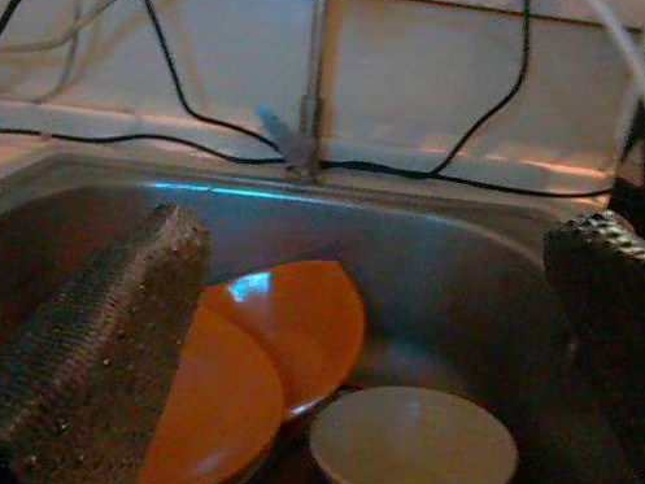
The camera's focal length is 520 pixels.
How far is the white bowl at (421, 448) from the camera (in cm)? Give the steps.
Real size ≈ 17.6 cm
Edge pixels: (309, 448), (517, 448)
Apparent size = 517 - 309 = 208 px
Depth = focal length * real size / apparent size = 520 * 17.6 / 208 = 44.0 cm
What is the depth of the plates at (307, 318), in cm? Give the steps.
Real size ≈ 11.0 cm
Edge pixels: (264, 348), (355, 286)
Apparent size = sqrt((355 - 264)^2 + (348 - 286)^2) = 110 px
Depth = focal length * real size / apparent size = 520 * 11.0 / 110 = 52.0 cm
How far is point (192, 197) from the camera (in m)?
0.539
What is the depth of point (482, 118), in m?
0.586
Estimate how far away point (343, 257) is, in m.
0.552
